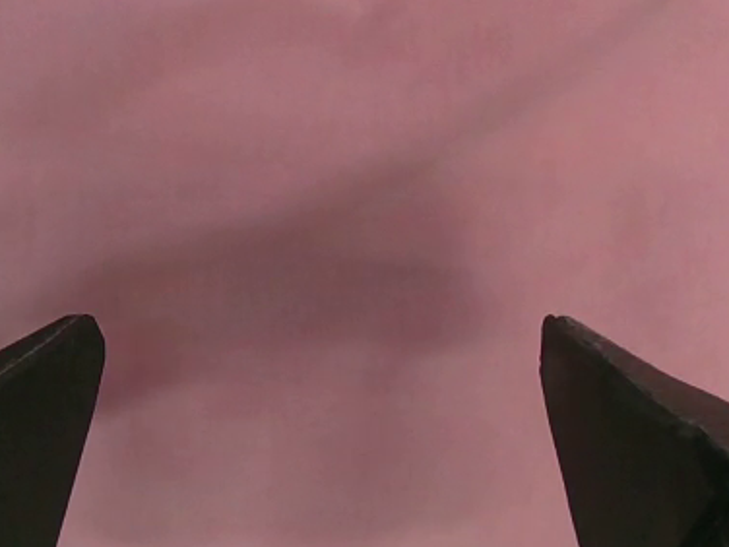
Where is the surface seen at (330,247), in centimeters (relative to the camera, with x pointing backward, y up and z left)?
(-18.0, 0.6, 0.8)

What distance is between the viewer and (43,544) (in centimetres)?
12.4

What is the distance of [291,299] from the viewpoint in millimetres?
183

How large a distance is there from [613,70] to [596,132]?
15mm

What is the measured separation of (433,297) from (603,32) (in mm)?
74

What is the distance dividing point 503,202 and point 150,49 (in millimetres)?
89

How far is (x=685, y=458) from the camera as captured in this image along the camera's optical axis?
87 mm

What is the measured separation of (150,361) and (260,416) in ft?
0.10

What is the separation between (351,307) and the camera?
0.18m

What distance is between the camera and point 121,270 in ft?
0.58

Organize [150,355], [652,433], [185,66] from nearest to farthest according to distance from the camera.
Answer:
[652,433], [185,66], [150,355]

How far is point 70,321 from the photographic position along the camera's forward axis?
0.456 ft

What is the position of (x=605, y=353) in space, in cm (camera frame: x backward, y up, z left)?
(-12.0, -1.2, -3.8)

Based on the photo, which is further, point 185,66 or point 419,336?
point 419,336

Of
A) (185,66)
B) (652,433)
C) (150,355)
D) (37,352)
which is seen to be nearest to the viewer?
(652,433)

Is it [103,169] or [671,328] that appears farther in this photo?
[671,328]

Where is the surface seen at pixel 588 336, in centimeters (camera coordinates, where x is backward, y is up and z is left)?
(-12.9, -1.0, -3.8)

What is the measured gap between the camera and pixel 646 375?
4.34 inches

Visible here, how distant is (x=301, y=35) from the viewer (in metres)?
0.16

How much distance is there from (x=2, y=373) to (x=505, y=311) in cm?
11.9

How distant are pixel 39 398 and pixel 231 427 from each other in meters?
0.08

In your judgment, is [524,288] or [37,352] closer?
[37,352]

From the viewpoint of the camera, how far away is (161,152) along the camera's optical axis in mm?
168
